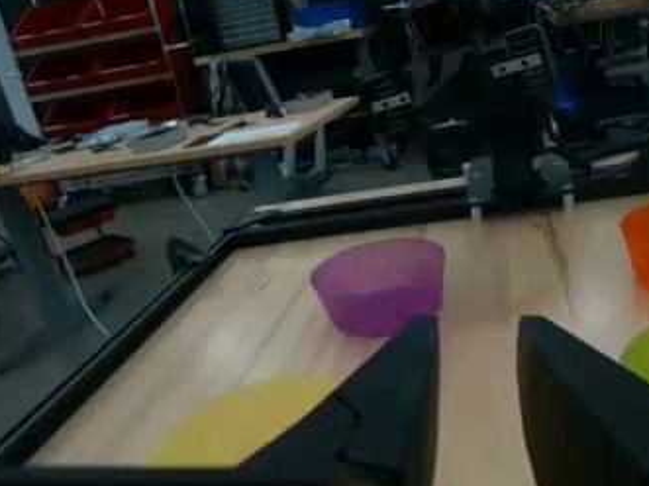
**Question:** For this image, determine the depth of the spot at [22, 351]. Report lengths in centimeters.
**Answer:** 307.7 cm

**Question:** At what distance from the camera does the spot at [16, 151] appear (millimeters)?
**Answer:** 3087 mm

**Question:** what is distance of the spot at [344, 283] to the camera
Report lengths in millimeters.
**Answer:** 577 mm

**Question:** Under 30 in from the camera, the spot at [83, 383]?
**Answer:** Yes

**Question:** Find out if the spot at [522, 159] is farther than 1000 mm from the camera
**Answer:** No

